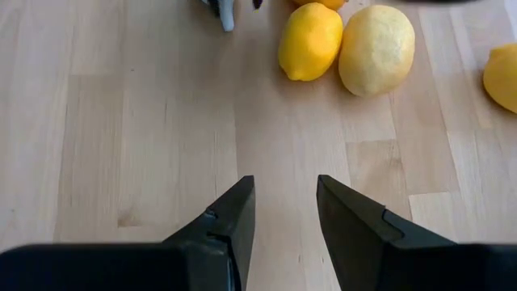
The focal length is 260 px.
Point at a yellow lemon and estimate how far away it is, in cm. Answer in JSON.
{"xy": [499, 76], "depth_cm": 22.6}
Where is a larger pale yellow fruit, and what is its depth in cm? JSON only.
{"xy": [377, 51], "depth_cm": 19.3}
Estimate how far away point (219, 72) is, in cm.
23.2
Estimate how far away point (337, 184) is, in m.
0.092
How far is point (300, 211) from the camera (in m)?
0.208
